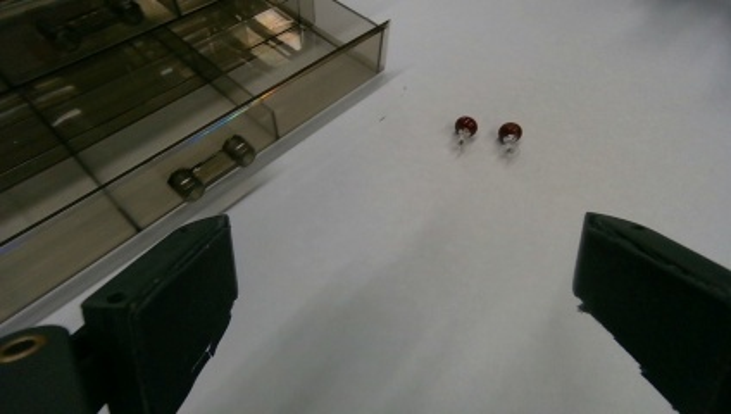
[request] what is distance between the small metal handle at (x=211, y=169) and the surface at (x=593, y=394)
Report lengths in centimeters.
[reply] approx. 16.3 cm
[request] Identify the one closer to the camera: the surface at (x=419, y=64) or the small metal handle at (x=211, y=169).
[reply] the small metal handle at (x=211, y=169)
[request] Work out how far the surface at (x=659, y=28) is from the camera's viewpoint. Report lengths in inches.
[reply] approx. 10.3 in
